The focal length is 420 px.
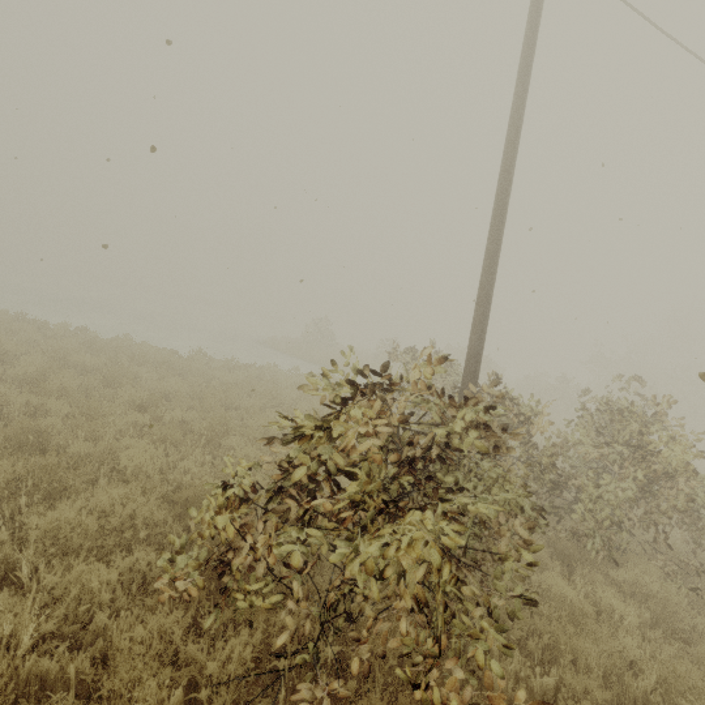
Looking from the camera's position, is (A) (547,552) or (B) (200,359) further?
(B) (200,359)

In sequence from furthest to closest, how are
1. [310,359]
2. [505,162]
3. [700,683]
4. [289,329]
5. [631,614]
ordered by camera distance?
1. [289,329]
2. [310,359]
3. [505,162]
4. [631,614]
5. [700,683]

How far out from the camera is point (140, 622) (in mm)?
3478

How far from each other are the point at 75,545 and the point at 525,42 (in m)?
9.71

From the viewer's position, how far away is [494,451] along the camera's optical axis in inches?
141

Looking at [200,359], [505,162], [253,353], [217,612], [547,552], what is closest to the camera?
[217,612]

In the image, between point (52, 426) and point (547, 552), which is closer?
point (547, 552)

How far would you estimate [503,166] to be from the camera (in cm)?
717

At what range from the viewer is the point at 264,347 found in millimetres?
28444

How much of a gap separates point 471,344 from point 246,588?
5005 millimetres

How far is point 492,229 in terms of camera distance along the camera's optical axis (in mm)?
7067

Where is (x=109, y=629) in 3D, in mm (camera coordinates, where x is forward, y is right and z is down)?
(3459, -2046, 2347)

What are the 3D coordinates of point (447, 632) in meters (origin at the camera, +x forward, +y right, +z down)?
(3.72, 0.89, 2.63)

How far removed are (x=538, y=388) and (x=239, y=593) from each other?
34859mm

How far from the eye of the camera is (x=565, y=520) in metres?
7.75

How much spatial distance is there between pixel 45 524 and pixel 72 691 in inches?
69.8

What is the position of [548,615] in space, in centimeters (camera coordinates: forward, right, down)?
(476, 237, 318)

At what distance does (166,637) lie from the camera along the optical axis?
319 centimetres

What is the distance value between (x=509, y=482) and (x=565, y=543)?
313 centimetres

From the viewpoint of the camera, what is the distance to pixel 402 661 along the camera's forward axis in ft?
11.6

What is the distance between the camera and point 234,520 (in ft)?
12.5

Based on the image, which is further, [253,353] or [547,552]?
[253,353]

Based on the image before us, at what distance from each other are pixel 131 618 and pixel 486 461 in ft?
11.7
